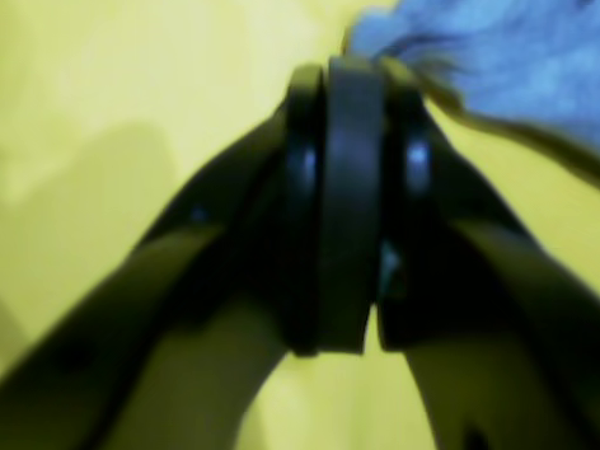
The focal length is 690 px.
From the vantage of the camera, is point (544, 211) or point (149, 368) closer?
point (149, 368)

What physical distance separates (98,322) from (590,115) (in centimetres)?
24.8

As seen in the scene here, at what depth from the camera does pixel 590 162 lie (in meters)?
0.289

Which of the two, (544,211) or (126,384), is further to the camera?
(544,211)

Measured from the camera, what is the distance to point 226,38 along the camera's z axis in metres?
0.261

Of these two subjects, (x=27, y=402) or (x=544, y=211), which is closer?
(x=27, y=402)

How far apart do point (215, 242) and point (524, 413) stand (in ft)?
0.125

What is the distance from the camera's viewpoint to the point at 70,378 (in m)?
0.064

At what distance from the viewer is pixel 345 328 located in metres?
0.105

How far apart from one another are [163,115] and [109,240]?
0.049 m

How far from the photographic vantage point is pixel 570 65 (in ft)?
0.902

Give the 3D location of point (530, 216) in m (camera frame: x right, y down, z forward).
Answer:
(0.095, -0.004, 0.280)

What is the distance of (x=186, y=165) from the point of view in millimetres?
254

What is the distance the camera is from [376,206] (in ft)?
0.316

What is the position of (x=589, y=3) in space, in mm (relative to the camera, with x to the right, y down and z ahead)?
(126, -96, 284)

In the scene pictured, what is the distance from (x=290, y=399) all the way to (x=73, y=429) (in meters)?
0.202

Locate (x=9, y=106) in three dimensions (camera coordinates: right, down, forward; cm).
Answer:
(-10.2, -4.2, 24.5)

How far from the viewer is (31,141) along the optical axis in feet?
0.806

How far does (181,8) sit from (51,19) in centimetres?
4.7

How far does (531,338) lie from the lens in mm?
67

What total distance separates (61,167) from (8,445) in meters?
0.202
